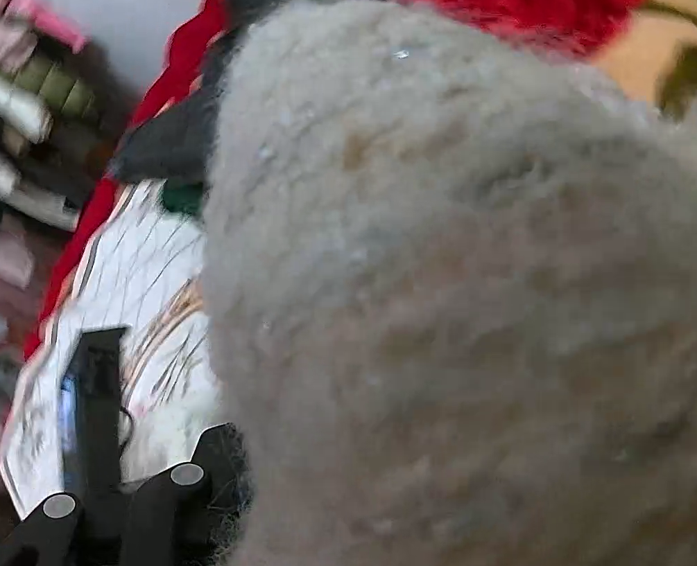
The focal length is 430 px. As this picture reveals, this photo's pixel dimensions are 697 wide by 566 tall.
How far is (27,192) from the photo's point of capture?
129.8cm

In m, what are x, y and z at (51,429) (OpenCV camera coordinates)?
(-0.394, 0.202, 0.445)

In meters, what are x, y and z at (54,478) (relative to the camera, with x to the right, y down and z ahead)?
(-0.368, 0.254, 0.404)

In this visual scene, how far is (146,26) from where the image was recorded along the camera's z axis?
1.319m

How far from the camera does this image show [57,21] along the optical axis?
1.249 metres

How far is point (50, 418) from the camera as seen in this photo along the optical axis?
1.493ft

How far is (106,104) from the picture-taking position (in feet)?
6.298

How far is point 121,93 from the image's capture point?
1.812 m

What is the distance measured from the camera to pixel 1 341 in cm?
149.0

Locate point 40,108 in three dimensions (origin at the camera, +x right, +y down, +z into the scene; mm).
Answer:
(-1219, -710, 1270)

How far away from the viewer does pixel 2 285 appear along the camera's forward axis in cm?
147.1

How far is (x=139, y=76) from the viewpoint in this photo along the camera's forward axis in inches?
65.51
